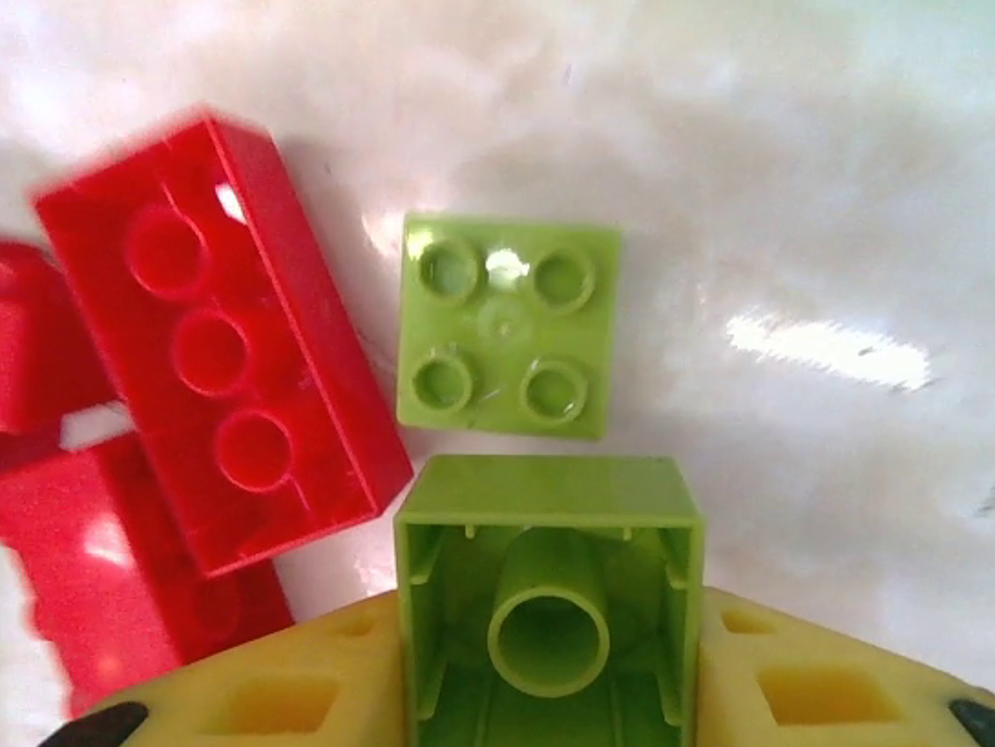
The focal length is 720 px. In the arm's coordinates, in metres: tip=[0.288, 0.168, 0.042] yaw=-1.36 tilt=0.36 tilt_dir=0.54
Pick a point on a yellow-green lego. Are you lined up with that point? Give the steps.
Yellow-green lego: pixel (550, 632)
Where the gripper would land: (541, 628)
Offset right in the image ≈ 0.002 m
Offset up in the image ≈ 0.004 m
Image right, in the arm's axes = (cos(yaw), sin(yaw)) = (cos(-1.36), sin(-1.36)) = (0.209, -0.978)
Image up, in the arm's axes = (-sin(yaw), cos(yaw)) = (0.978, 0.209)
Move = offset right * image right + offset up * image up = 0.002 * (0.209, -0.978) + 0.004 * (0.978, 0.209) = (0.004, -0.001) m
New position = tip + move = (0.288, 0.168) + (0.004, -0.001) = (0.292, 0.167) m
Distance to move = sqrt(0.004^2 + (-0.001)^2) = 0.004 m
Lined up (within 0.02 m)? 0.004 < 0.02, so yes
